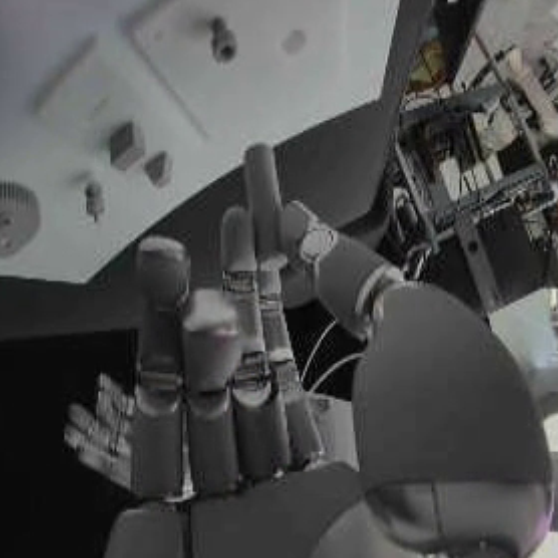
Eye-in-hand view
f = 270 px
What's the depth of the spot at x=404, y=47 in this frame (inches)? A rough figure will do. 7
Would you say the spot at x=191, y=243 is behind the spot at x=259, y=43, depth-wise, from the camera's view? yes
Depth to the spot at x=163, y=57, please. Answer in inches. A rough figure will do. 5
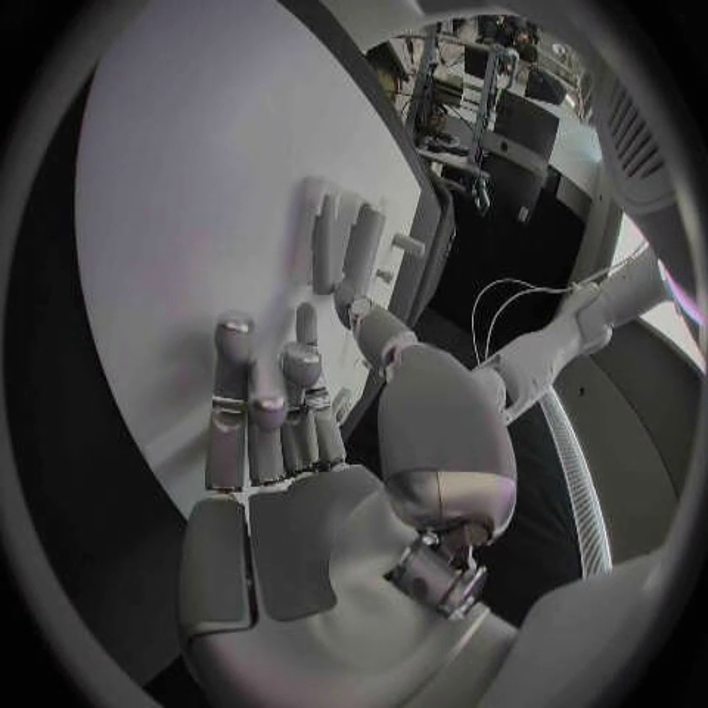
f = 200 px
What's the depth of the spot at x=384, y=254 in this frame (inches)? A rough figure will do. 10
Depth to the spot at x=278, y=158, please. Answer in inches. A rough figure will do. 3
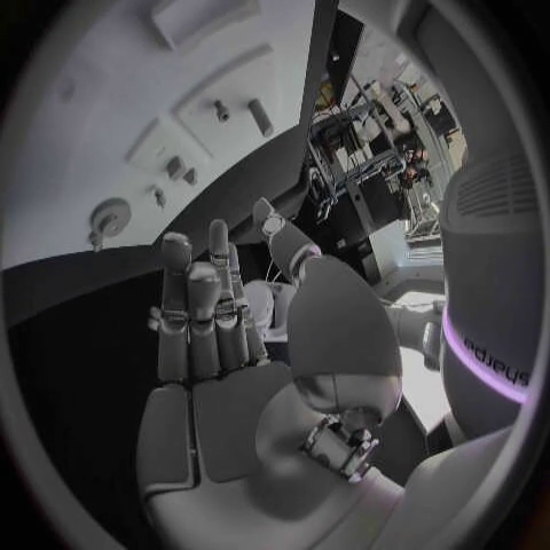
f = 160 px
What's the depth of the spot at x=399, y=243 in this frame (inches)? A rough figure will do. 97
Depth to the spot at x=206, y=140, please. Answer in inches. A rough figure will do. 6
